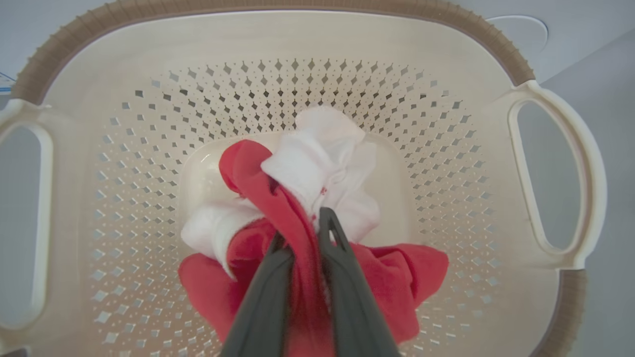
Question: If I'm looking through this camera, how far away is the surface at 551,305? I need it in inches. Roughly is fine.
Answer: 5 inches

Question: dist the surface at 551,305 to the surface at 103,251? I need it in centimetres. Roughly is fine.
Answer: 27 centimetres

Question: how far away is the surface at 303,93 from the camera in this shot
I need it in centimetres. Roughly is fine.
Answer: 21 centimetres

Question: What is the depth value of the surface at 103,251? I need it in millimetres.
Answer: 157 millimetres

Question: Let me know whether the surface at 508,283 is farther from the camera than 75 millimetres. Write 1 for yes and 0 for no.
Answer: 1

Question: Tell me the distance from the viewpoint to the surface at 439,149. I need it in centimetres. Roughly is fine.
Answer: 20 centimetres

